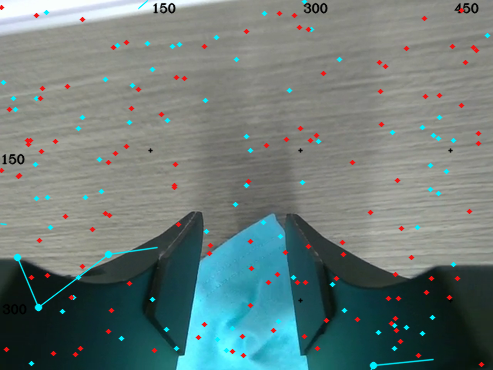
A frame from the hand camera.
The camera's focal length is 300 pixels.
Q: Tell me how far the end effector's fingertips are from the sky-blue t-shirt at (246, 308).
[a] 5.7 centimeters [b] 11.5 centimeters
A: [a]
